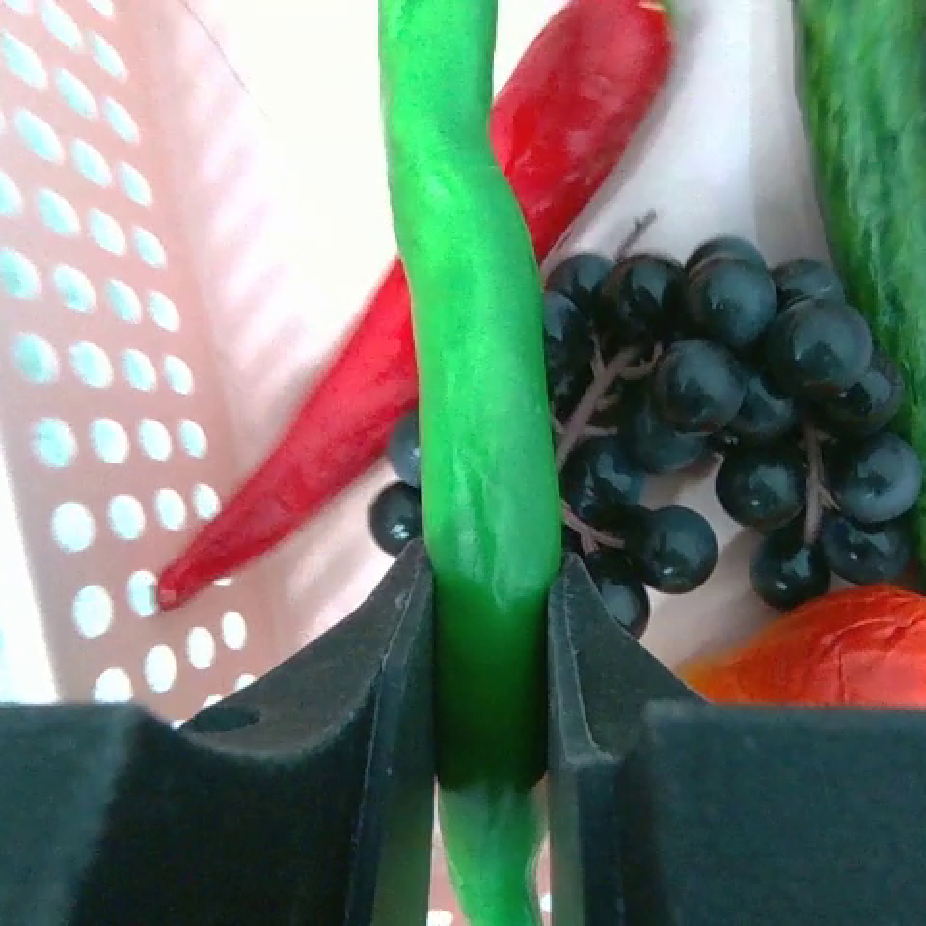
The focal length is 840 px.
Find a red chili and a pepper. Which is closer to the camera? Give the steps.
Red chili: at (587, 78), depth ≈ 18.0 cm
Pepper: at (490, 502), depth ≈ 11.9 cm
Comparison: 11.9 < 18.0
Answer: pepper
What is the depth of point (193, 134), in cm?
21.3
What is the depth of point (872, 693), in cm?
15.6
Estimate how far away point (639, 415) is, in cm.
18.2
